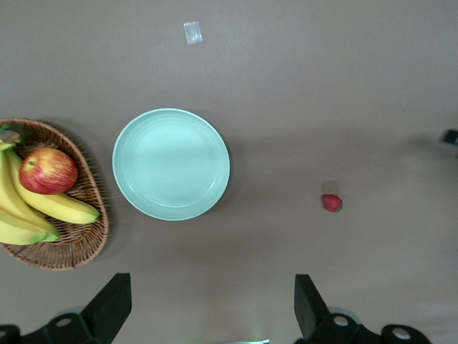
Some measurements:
The round mint-green plate measures 7.8 inches across.
The camera's distance to the red strawberry comes out to 20.0 inches.
